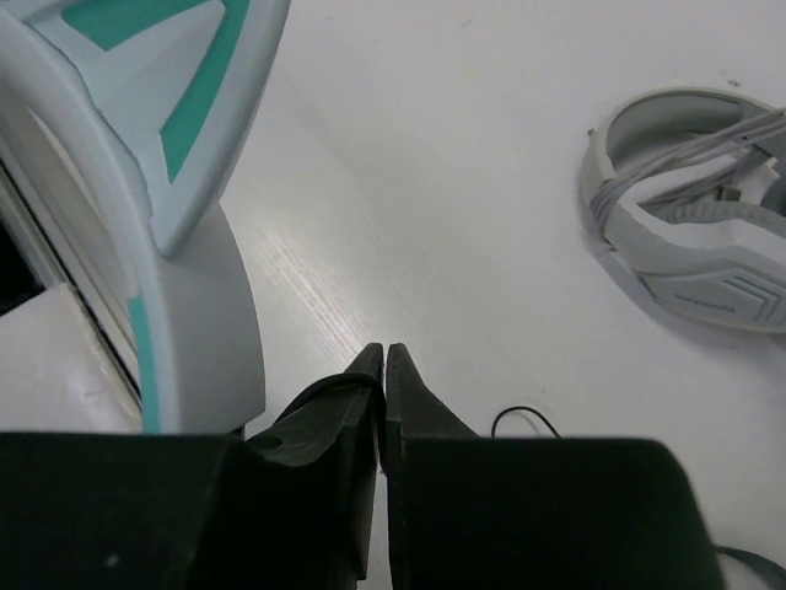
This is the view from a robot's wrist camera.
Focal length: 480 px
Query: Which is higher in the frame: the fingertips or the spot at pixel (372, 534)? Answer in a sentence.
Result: In the frame, the fingertips appear higher than the spot at pixel (372, 534).
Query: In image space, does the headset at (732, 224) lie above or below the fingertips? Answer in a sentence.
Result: The headset at (732, 224) appears above the fingertips in the image.
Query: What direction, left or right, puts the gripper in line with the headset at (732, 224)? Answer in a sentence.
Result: For the headset at (732, 224), it's right.
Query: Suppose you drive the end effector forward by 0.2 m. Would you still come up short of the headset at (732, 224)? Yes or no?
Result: no
